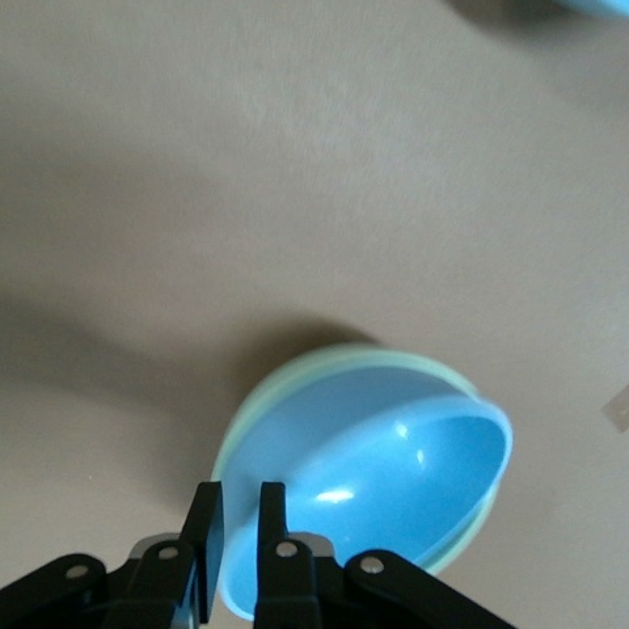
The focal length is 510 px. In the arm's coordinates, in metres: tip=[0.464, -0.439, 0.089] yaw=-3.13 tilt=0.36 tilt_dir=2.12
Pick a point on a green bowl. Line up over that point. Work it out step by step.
Green bowl: pixel (247, 439)
Spot straight below the gripper: (241, 500)
Offset right in the picture ≈ 0.006 m
Offset up in the picture ≈ 0.001 m
Picture right, in the arm's axes = (cos(yaw), sin(yaw)) = (cos(-3.13), sin(-3.13)) = (-1.000, -0.012)
Picture up, in the arm's axes = (-sin(yaw), cos(yaw)) = (0.012, -1.000)
Move = offset right × picture right + offset up × picture up = 0.006 × (-1.000, -0.012) + 0.001 × (0.012, -1.000) = (-0.006, -0.001) m
Target = tip + move = (0.464, -0.439) + (-0.006, -0.001) = (0.458, -0.440) m
Distance to move = √((-0.006)² + (-0.001)²) = 0.006 m
Lined up to begin with (within 0.02 m)? 0.006 < 0.02, so yes
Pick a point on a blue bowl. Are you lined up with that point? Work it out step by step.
Blue bowl: pixel (376, 478)
Spot straight below the gripper: (241, 500)
Offset right in the picture ≈ 0.073 m
Offset up in the picture ≈ -0.052 m (measured in the arm's xy plane; from this camera angle, the point appears above the landing spot)
Picture right, in the arm's axes = (cos(yaw), sin(yaw)) = (cos(-3.13), sin(-3.13)) = (-1.000, -0.012)
Picture up, in the arm's axes = (-sin(yaw), cos(yaw)) = (0.012, -1.000)
Move = offset right × picture right + offset up × picture up = 0.073 × (-1.000, -0.012) + (-0.052) × (0.012, -1.000) = (-0.074, 0.051) m
Target = tip + move = (0.464, -0.439) + (-0.074, 0.051) = (0.390, -0.388) m
Distance to move = √((-0.074)² + 0.051²) = 0.090 m
Lined up (within 0.02 m)? 0.090 ≥ 0.02, so no
